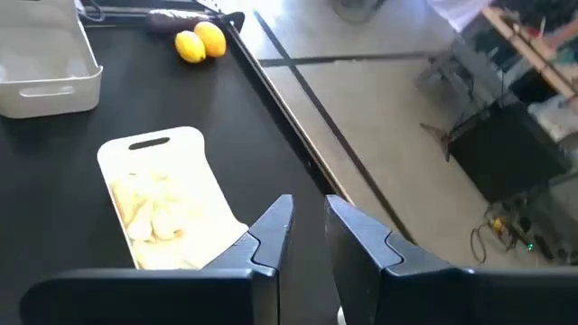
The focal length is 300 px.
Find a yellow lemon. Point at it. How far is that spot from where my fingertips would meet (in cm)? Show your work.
Where the fingertips would meet: at (317, 213), depth ≈ 10.9 cm
Yellow lemon: at (208, 31), depth ≈ 60.6 cm
Ahead = object depth - fingertip depth = 60.6 - 10.9 = 49.7 cm
Right of the fingertips ≈ -17.8 cm
Down from the fingertips ≈ -29.2 cm
Total distance = √(ahead² + right² + down²) = √(49.7² + (-17.8)² + (-29.2)²) = 60.3 cm
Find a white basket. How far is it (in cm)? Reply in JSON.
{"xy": [51, 71], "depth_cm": 46.9}
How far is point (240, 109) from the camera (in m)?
0.614
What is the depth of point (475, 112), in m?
2.645
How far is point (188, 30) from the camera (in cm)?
63.9
